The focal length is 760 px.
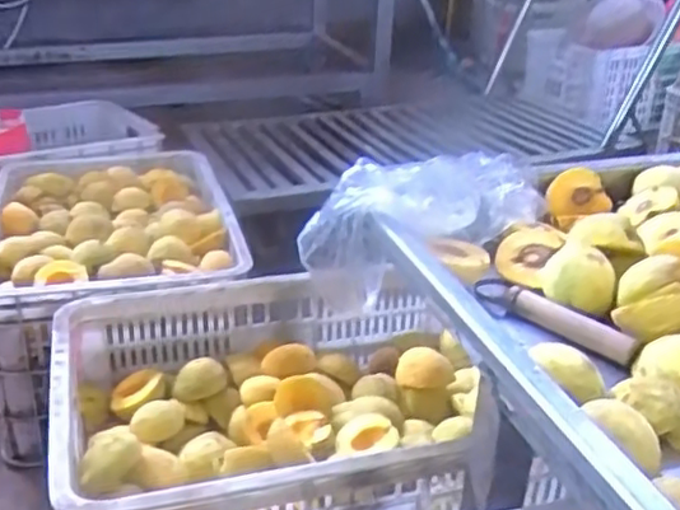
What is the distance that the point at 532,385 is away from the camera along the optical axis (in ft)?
1.540

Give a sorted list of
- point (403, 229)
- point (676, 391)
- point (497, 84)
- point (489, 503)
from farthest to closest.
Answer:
point (497, 84)
point (403, 229)
point (489, 503)
point (676, 391)

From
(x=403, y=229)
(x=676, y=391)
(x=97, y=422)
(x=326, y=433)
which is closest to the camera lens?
(x=676, y=391)

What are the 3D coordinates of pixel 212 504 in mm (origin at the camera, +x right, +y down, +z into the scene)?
(-105, 206, 618)

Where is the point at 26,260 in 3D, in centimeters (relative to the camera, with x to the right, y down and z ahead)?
(-44.4, 0.7, 104.9)

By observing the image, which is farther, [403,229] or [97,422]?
[97,422]

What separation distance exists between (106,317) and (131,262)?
0.146 metres

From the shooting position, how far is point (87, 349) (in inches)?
36.20

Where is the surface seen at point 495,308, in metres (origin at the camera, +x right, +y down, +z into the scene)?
(0.133, 0.046, 0.663)

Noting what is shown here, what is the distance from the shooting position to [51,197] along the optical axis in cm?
139.2

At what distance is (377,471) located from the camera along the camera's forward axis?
66.0 centimetres

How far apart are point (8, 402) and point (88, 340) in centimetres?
19.8

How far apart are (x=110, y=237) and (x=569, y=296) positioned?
734 millimetres

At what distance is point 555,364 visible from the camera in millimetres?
531

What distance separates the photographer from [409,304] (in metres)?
1.030

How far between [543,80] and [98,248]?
1.897 metres

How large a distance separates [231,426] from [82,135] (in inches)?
57.38

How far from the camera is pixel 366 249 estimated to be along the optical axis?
2.456ft

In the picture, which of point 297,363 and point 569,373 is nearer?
point 569,373

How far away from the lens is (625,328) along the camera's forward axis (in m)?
0.593

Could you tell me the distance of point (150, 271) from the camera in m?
1.050

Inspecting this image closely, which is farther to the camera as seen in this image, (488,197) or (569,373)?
(488,197)

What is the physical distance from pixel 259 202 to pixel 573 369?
125.0cm
